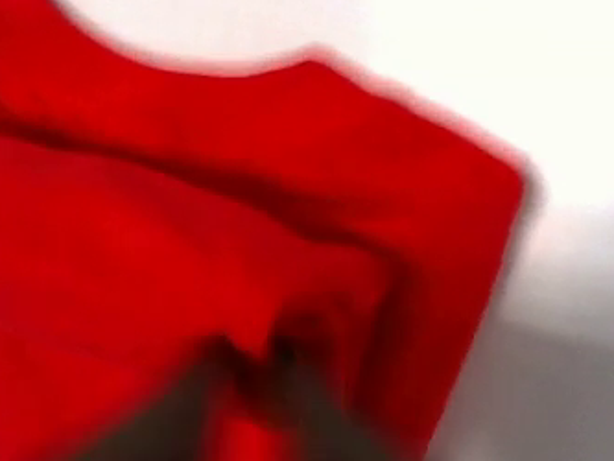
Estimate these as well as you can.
The t-shirt located at x=115, y=205 and the point at x=59, y=21: distance? Don't use digits. -> four inches
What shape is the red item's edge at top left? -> A curved dip
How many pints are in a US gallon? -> There are 8 pints in a US gallon.
distance from camera to the t-shirt located at x=115, y=205? Don't use digits. -> seven inches
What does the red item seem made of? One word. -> Fabric
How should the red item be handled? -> Pinch it gently and lift slowly so it doesn't slip or bunch up.
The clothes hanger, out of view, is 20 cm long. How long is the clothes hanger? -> 20 cm
